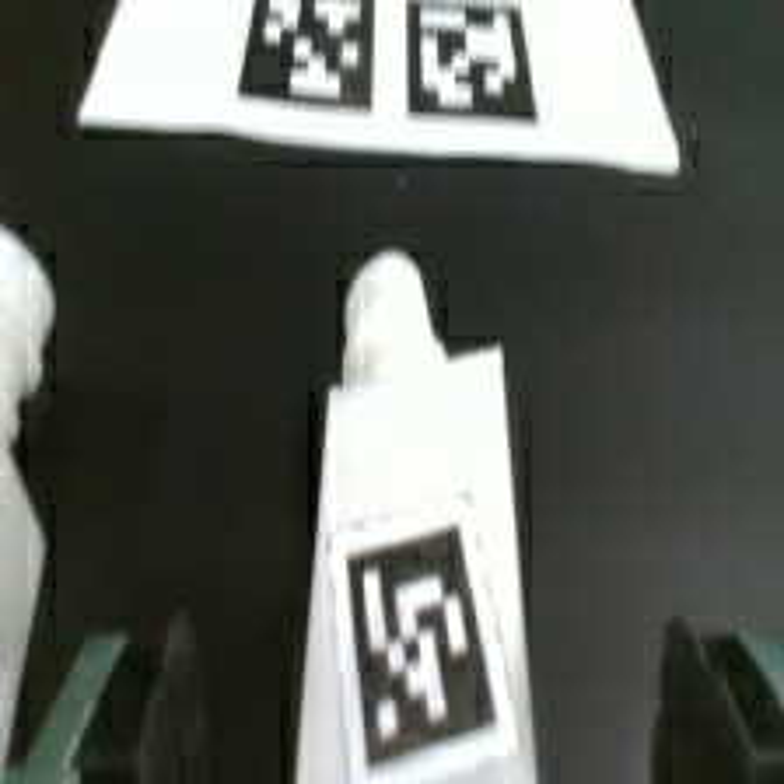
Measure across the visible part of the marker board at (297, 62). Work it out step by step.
Physical span ≈ 21.2 cm
Opposite edges: (104, 49), (656, 88)
Span in the image = sqrt((656 - 104)^2 + (88 - 49)^2) = 553 px
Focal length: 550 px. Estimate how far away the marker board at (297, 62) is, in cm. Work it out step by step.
Distance from the camera = focal length * physical span / span in the image = 550 * 21.2 / 553 = 21.1 cm
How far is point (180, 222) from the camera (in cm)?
17.4
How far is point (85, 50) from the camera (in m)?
0.208
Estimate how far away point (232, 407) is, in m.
0.148
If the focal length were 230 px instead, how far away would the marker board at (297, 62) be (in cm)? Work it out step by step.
Distance from the camera = focal length * physical span / span in the image = 230 * 21.2 / 553 = 8.8 cm
